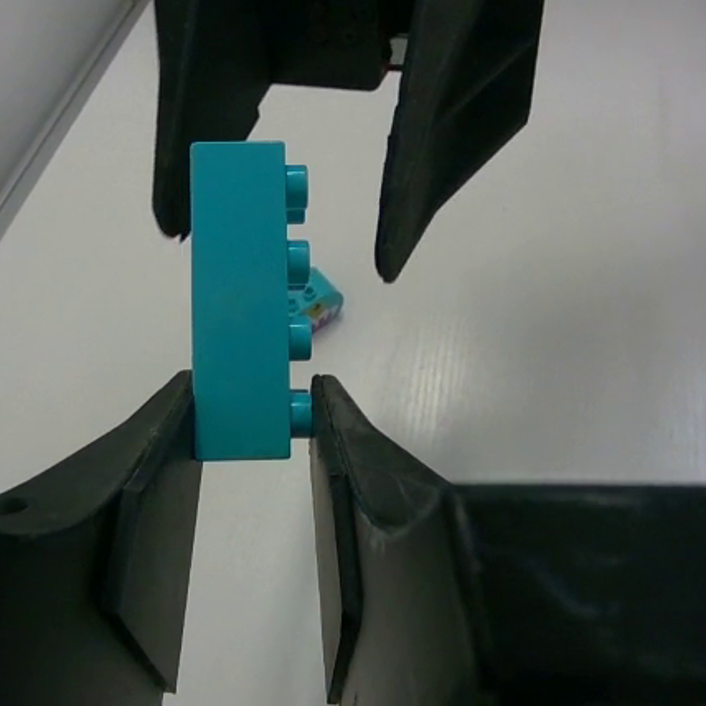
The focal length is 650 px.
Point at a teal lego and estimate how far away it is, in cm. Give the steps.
Position in the image: (248, 193)
Edges: (251, 142), (251, 459)
Size in pixels = 459 - 142 = 317 px
Actual size ≈ 6.2 cm
Distance = focal length · actual size / size in pixels = 650 · 6.2 / 317 = 12.7 cm
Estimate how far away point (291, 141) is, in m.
0.625
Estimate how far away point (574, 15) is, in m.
0.660
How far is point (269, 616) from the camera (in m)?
0.394
